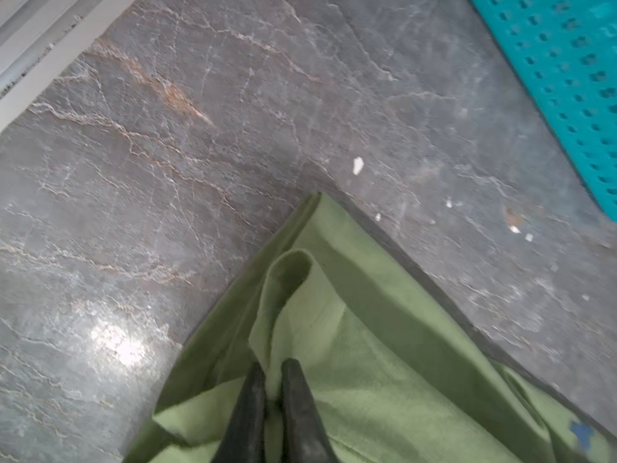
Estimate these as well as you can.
The teal plastic basket @ (x=592, y=89) from the spot at (x=560, y=182), distance, in centimetres? Digits only. Answer: 7.4
depth of the teal plastic basket @ (x=592, y=89)
Measure in centimetres. Digits only. Answer: 18.1
i need the depth for the spot at (x=589, y=180)
Measure in centimetres. Digits only. Answer: 23.1
What's the spatial distance between the spot at (x=589, y=180) and the spot at (x=149, y=275), in centimetres? Digits only. Answer: 30.8
Can you tell how far the spot at (x=138, y=253) is from the camera, in centimetres? Digits only. Answer: 14.9
How far is the spot at (x=18, y=101) to the spot at (x=138, y=253), in centimetres? Digits only. Answer: 9.4
Compute the norm of the vector from the spot at (x=504, y=412) to the spot at (x=57, y=41). Measure in centimetres. Digits only. Answer: 34.2
